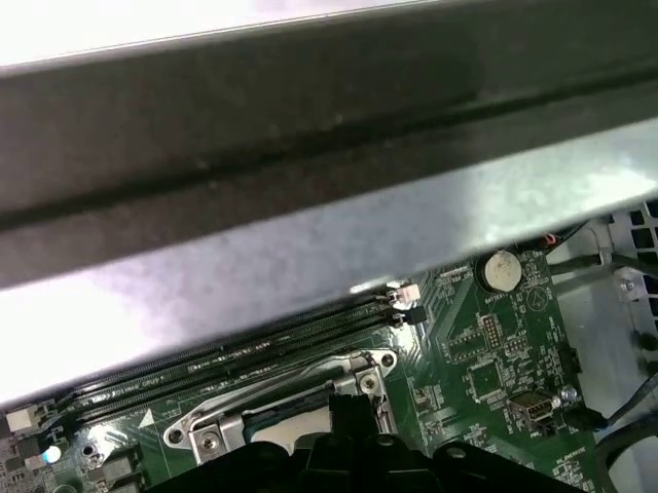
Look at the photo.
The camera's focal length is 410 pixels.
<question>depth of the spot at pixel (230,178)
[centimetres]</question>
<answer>2.6 cm.</answer>
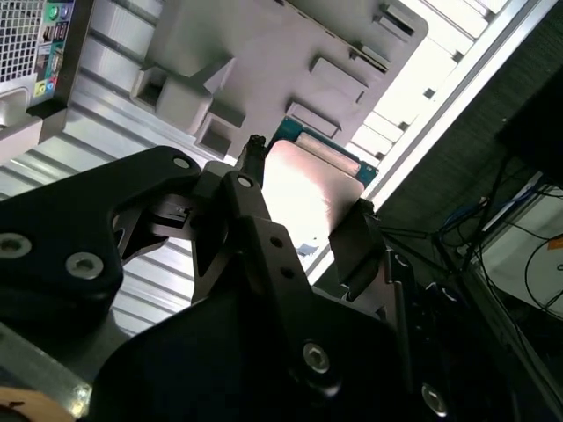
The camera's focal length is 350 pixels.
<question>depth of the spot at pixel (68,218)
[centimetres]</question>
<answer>6.9 cm.</answer>
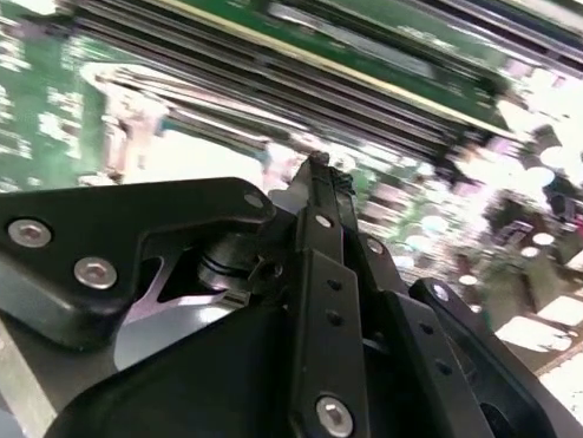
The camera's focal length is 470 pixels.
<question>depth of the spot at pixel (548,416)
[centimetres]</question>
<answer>8.7 cm.</answer>
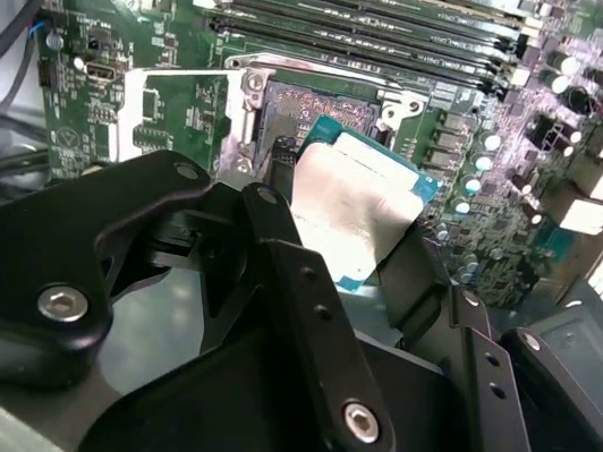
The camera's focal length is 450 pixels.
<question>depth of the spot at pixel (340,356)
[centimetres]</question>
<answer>7.0 cm.</answer>
